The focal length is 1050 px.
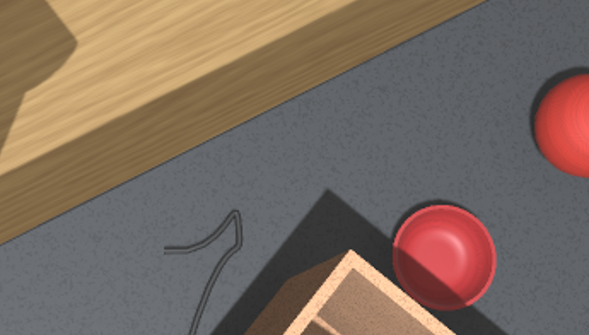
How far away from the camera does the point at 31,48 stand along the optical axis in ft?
5.163

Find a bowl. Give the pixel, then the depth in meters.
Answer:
(444, 257), 0.867 meters

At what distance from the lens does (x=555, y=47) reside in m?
0.922

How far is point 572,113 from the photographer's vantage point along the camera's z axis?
2.751 ft

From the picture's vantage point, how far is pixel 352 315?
74.7 cm
